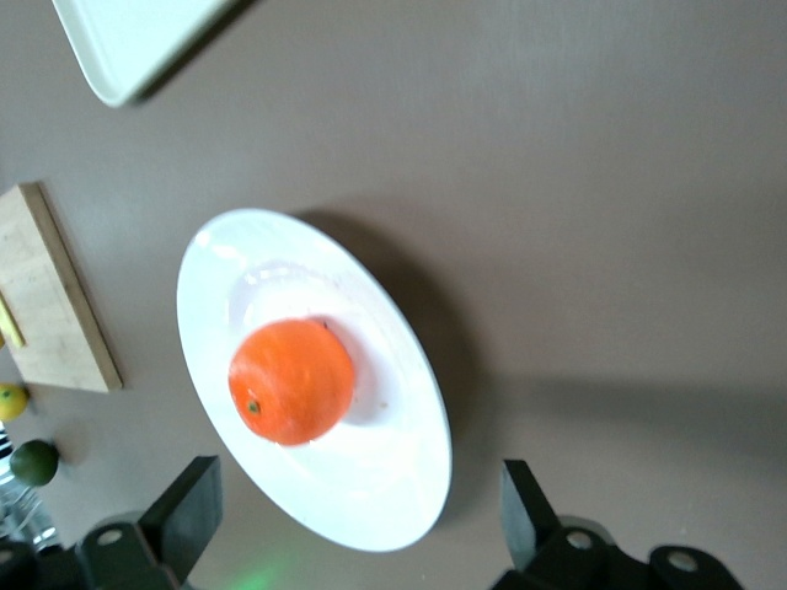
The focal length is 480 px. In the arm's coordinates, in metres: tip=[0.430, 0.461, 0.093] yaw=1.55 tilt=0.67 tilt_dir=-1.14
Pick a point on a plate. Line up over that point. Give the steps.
Plate: at (367, 484)
Going straight down, the gripper lands at: (483, 358)
Gap right in the picture ~ -0.064 m
Gap up in the picture ~ -0.103 m
Picture right, in the arm's axes = (cos(yaw), sin(yaw)) = (cos(1.55), sin(1.55)) = (0.021, 1.000)
Picture up, in the arm's axes = (-sin(yaw), cos(yaw)) = (-1.000, 0.021)
Move = gap right * picture right + gap up * picture up = -0.064 * (0.021, 1.000) + (-0.103) * (-1.000, 0.021) = (0.102, -0.066) m
Goal = tip + move = (0.430, 0.461) + (0.102, -0.066) = (0.532, 0.395) m
Distance to move = sqrt(0.102**2 + (-0.066)**2) = 0.121 m
Lined up before moving (within 0.02 m)? 0.121 >= 0.02, so no
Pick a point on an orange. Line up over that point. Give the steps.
Orange: at (290, 371)
Going straight down, the gripper lands at: (483, 358)
Gap right in the picture ~ -0.084 m
Gap up in the picture ~ -0.012 m
Picture right, in the arm's axes = (cos(yaw), sin(yaw)) = (cos(1.55), sin(1.55)) = (0.021, 1.000)
Picture up, in the arm's axes = (-sin(yaw), cos(yaw)) = (-1.000, 0.021)
Move = gap right * picture right + gap up * picture up = -0.084 * (0.021, 1.000) + (-0.012) * (-1.000, 0.021) = (0.010, -0.084) m
Goal = tip + move = (0.430, 0.461) + (0.010, -0.084) = (0.440, 0.377) m
Distance to move = sqrt(0.010**2 + (-0.084)**2) = 0.085 m
Lined up before moving (within 0.02 m)? 0.085 >= 0.02, so no
